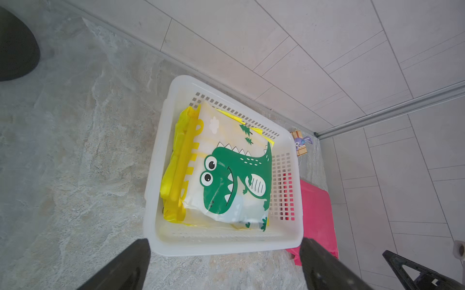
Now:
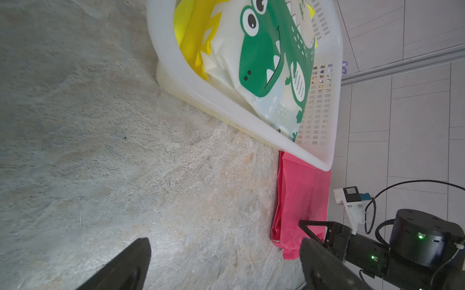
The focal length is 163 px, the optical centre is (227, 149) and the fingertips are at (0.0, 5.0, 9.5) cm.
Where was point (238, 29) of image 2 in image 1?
[199, 186]
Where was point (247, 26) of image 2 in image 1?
[204, 182]
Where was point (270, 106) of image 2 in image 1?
[235, 212]
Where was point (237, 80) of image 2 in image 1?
[205, 209]
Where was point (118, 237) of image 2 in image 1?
out of view
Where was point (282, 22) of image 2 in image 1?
[231, 161]
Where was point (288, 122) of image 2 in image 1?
[255, 214]
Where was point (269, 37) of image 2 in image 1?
[221, 178]
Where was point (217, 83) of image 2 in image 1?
[192, 215]
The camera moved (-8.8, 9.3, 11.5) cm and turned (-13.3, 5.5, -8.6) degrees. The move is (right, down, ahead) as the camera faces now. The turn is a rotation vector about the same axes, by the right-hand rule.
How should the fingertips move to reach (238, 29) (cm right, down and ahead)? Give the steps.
Match in image 1: (199, 186)
Lens distortion: small, but non-square pixels can throw off triangulation
Depth ≈ 15.7 cm
Right of the camera ≈ 1.1 cm
Down from the camera ≈ -10.9 cm
From the fingertips = (right, down, depth) - fingertips = (1.1, -10.9, 15.7) - (0.0, 5.0, 9.5) = (1.1, -15.9, 6.2) cm
Between the fingers? no
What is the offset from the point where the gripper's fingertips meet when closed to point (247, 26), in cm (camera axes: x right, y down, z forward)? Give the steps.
Match in image 1: (204, 182)
Lens distortion: small, but non-square pixels can throw off triangulation
Depth ≈ 16.1 cm
Right of the camera ≈ 1.9 cm
Down from the camera ≈ -11.5 cm
From the fingertips = (right, down, depth) - fingertips = (1.9, -11.5, 16.1) - (0.0, 5.0, 9.5) = (1.9, -16.5, 6.6) cm
Between the fingers? no
